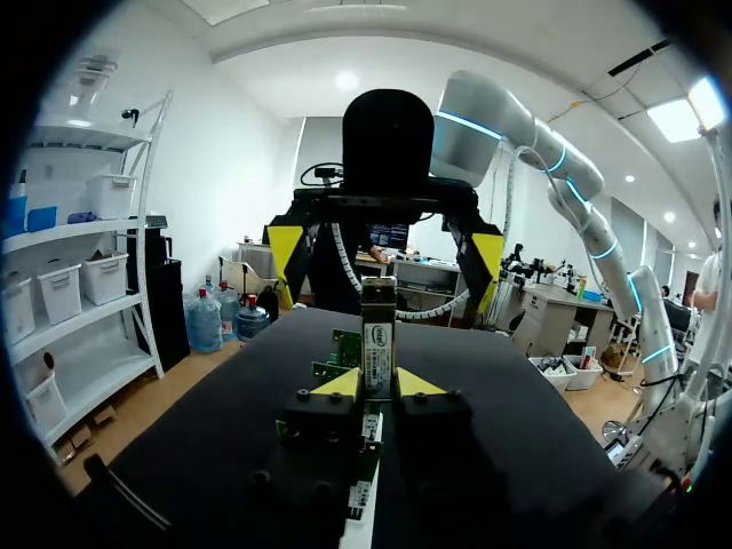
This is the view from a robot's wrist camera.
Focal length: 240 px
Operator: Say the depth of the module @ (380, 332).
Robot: Looks like 10.7 centimetres.
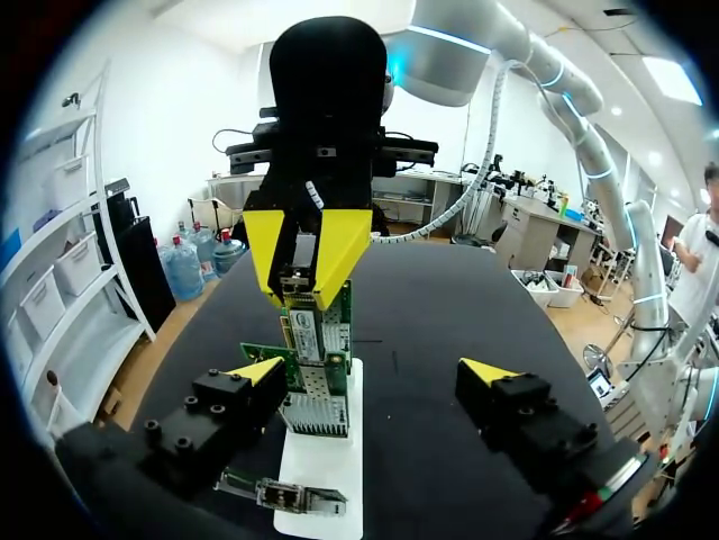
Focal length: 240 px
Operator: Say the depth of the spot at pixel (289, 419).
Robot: Looks like 16.4 centimetres.
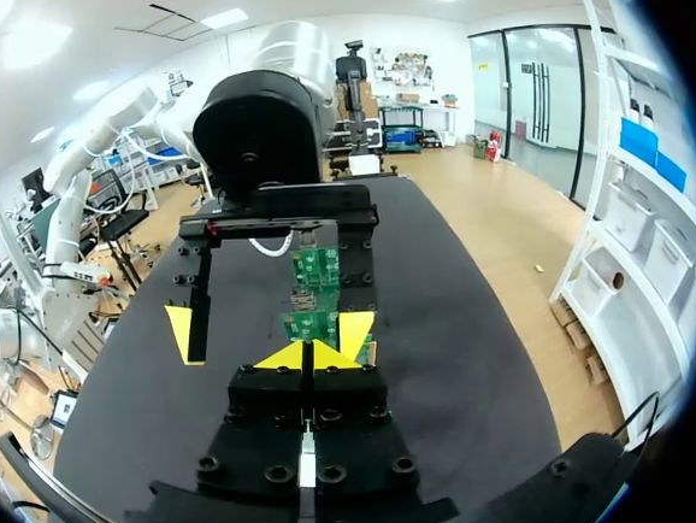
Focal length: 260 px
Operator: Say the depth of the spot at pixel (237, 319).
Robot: Looks like 35.2 centimetres.
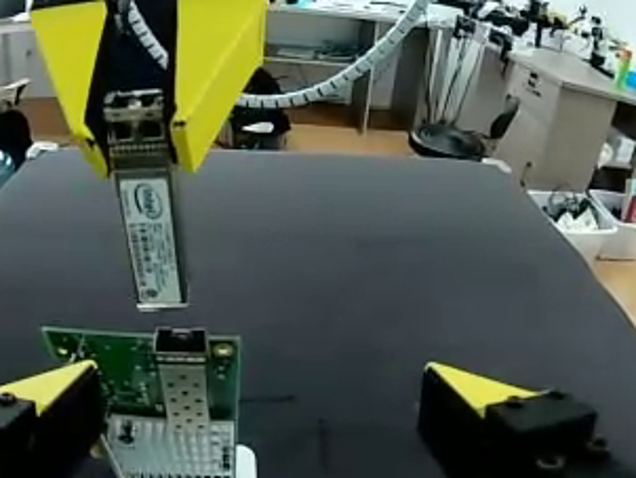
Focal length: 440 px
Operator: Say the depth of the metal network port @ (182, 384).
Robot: Looks like 13.2 centimetres.
